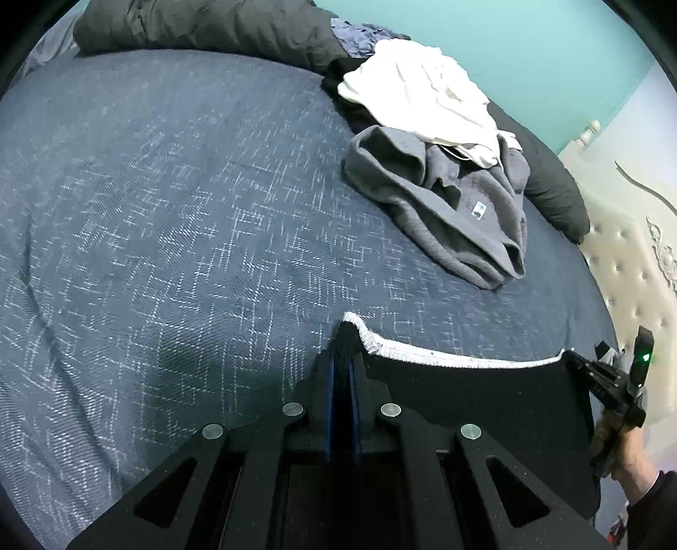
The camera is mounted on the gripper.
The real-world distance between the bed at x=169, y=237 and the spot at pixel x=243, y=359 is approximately seventy-seven millimetres.
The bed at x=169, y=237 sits one hundred eighteen millimetres from the camera.
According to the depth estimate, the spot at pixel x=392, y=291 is one hundred seventy-three millimetres from the camera.
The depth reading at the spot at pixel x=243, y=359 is one hundred nine millimetres.
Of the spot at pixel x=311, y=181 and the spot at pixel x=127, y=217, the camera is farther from the spot at pixel x=311, y=181.
